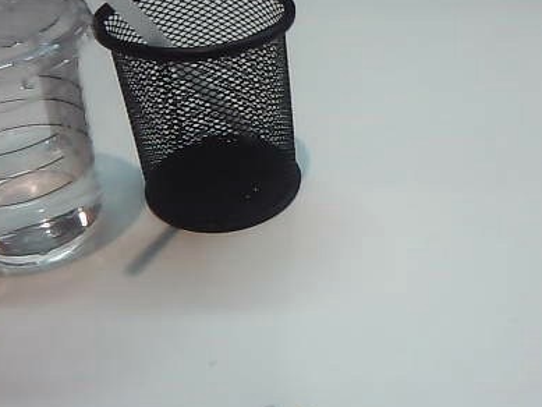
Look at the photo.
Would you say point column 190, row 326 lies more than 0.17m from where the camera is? yes
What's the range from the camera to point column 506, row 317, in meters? 0.267m
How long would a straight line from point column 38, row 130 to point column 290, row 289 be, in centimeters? 12.6cm
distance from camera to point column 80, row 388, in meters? 0.260m
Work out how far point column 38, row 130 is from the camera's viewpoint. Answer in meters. 0.274m
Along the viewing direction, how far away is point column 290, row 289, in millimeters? 290mm
